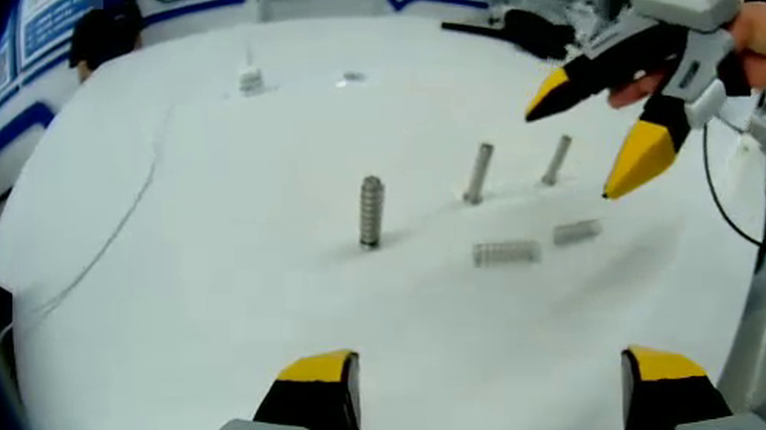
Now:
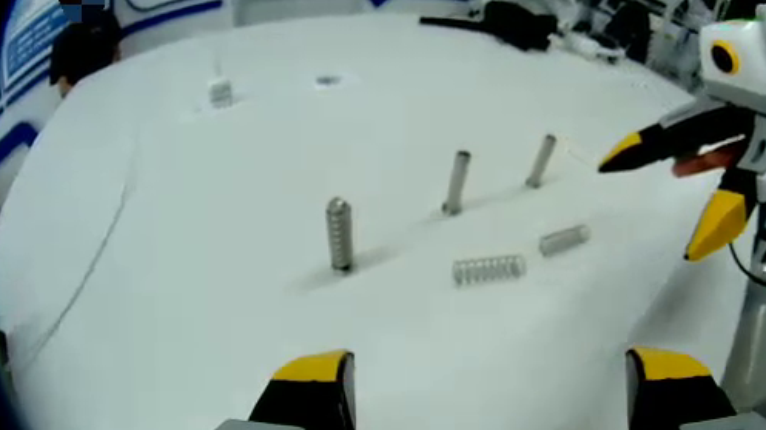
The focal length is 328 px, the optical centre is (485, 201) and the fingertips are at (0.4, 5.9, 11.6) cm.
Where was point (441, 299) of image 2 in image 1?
[461, 280]
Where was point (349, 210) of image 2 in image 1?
[382, 188]
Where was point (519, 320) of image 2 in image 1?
[534, 302]
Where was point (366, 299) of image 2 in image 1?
[388, 277]
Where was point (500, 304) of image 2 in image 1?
[515, 289]
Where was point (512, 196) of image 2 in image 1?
[529, 191]
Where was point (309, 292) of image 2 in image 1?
[334, 267]
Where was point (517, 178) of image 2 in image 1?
[533, 174]
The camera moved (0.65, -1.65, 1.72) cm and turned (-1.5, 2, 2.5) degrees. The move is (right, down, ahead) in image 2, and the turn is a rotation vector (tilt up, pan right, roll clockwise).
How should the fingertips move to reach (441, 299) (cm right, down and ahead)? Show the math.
Match in image 1: (461, 280)
Lens distortion: too large to triangulate
Estimated depth ≈ 21.0 cm
Right of the camera ≈ -2.9 cm
Down from the camera ≈ 6.5 cm
From the fingertips = (right, down, depth) - fingertips = (-2.9, 6.5, 21.0) - (0.4, 5.9, 11.6) = (-3.3, 0.6, 9.4) cm
Between the fingers? no
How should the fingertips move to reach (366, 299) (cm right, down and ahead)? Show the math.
Match in image 1: (388, 277)
Lens distortion: too large to triangulate
Estimated depth ≈ 19.4 cm
Right of the camera ≈ -7.6 cm
Down from the camera ≈ 6.3 cm
From the fingertips = (right, down, depth) - fingertips = (-7.6, 6.3, 19.4) - (0.4, 5.9, 11.6) = (-8.0, 0.4, 7.8) cm
Between the fingers? no
